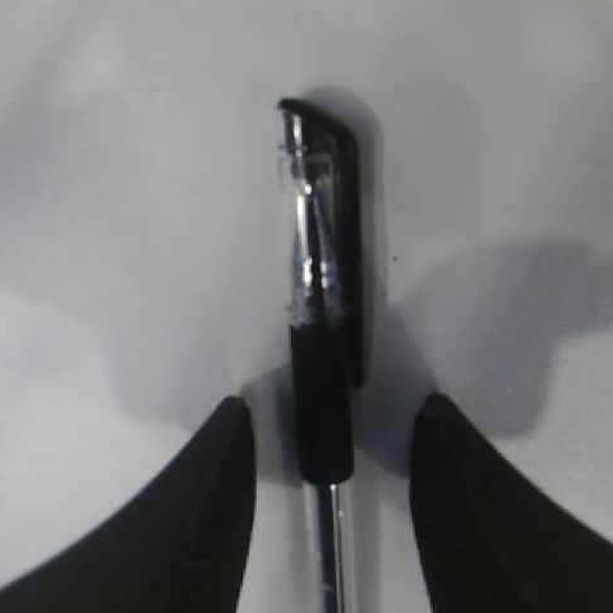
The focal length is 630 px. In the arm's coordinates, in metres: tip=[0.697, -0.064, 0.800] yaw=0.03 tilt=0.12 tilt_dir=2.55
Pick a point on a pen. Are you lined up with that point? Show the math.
Pen: at (323, 385)
Spot straight below the gripper: (329, 413)
Offset right in the picture ~ -0.001 m
Offset up in the picture ~ 0.010 m
Picture right, in the arm's axes = (cos(yaw), sin(yaw)) = (cos(0.03), sin(0.03)) = (1.000, 0.030)
Picture up, in the arm's axes = (-sin(yaw), cos(yaw)) = (-0.030, 1.000)
Move = offset right * picture right + offset up * picture up = -0.001 * (1.000, 0.030) + 0.010 * (-0.030, 1.000) = (-0.001, 0.010) m
Goal = tip + move = (0.697, -0.064) + (-0.001, 0.010) = (0.696, -0.054) m
Length of the move = sqrt((-0.001)**2 + 0.010**2) = 0.010 m
Lined up (within 0.02 m)? 0.010 < 0.02, so yes
